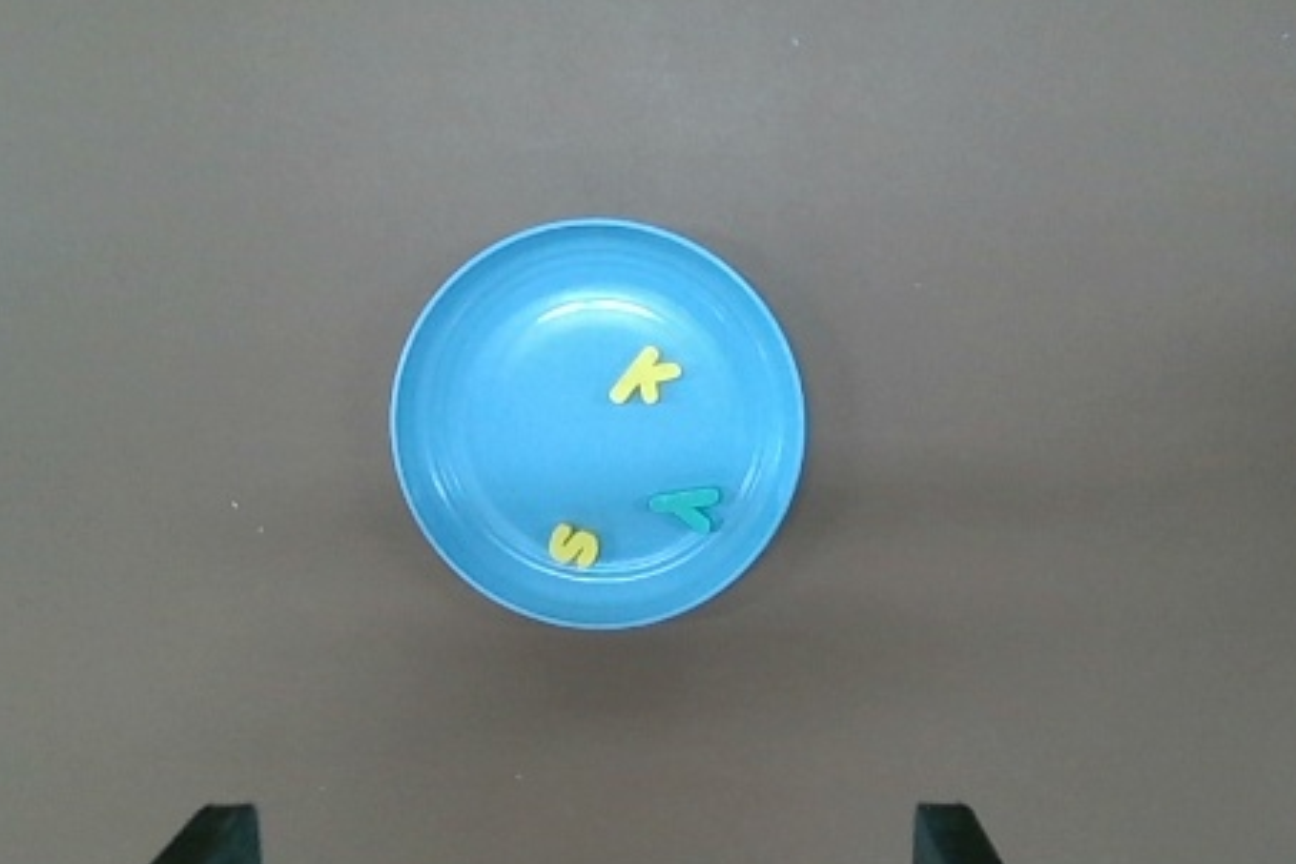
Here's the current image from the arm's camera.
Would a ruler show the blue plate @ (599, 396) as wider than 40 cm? No.
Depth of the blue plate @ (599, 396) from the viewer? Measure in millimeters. 544 mm.
